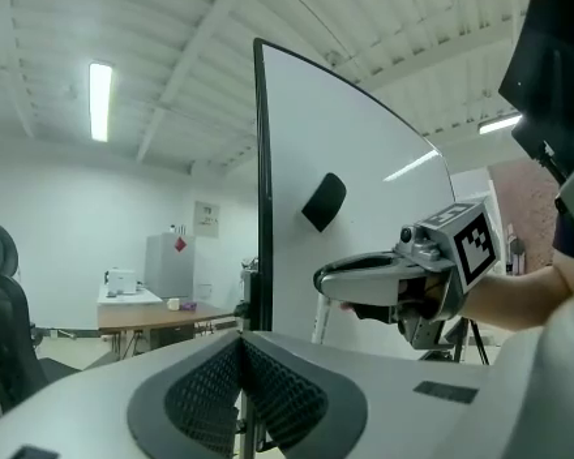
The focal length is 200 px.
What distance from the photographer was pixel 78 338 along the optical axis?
1454mm

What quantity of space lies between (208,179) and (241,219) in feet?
3.308

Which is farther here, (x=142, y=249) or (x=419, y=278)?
(x=142, y=249)

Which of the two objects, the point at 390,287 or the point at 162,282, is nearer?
the point at 390,287

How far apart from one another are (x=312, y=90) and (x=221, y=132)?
2.526m

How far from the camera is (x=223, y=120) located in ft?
7.555

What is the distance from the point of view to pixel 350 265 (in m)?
0.229

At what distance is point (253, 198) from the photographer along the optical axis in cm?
401.5

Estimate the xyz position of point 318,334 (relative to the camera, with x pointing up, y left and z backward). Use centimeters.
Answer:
(-11.8, -4.0, -21.2)

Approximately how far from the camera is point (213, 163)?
3376mm

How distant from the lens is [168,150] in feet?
8.926

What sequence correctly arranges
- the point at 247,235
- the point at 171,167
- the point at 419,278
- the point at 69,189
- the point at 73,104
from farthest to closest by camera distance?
the point at 247,235, the point at 171,167, the point at 69,189, the point at 73,104, the point at 419,278

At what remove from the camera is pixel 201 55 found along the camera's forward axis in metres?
1.335

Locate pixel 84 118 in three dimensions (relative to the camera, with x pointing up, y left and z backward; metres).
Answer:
(1.530, 2.557, -1.509)

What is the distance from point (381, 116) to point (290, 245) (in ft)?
2.015

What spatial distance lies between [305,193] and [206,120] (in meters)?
2.541

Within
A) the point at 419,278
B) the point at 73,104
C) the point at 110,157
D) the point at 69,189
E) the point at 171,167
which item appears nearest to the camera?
the point at 419,278

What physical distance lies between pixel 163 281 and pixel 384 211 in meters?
2.448

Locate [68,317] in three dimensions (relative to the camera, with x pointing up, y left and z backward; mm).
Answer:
(-1200, 2758, -1446)

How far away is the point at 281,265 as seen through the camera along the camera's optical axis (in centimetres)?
31.4

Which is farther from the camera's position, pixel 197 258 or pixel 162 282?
pixel 197 258

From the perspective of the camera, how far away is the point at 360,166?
1.585 ft

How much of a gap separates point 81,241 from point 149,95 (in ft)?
6.960
